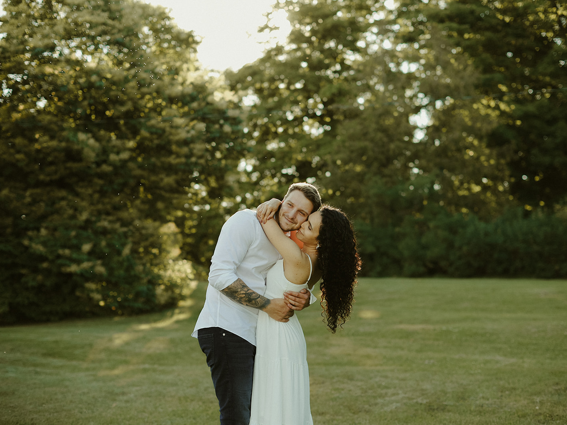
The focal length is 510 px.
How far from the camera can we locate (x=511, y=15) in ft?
80.6

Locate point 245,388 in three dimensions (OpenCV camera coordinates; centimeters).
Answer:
(-22, 104, 303)

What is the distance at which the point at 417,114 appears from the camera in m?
23.4

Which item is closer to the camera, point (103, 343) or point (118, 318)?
point (103, 343)

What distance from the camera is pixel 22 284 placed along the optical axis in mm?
11828

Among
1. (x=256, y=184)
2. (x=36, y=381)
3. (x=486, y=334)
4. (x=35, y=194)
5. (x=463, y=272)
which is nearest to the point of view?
(x=36, y=381)

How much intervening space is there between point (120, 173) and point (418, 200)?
13.8 metres

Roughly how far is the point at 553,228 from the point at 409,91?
8.89m

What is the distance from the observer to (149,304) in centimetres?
1335

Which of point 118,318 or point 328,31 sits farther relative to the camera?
point 328,31

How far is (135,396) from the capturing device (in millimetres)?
6292

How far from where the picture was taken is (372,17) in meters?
27.5

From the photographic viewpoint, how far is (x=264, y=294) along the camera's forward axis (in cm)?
316

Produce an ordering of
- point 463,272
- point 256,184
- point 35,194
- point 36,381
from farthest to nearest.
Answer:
point 256,184, point 463,272, point 35,194, point 36,381

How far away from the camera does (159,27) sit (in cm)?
1293

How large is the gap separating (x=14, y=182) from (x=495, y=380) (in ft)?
33.3

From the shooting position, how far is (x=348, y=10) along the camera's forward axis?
2720 cm

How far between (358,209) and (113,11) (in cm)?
1525

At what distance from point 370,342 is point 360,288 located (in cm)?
704

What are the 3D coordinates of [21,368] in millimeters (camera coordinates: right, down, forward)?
(-3809, 2273, 7561)

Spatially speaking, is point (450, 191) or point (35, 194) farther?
point (450, 191)

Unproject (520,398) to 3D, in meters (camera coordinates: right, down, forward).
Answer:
(2.67, 2.09, 5.73)

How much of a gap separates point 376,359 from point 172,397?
3362mm
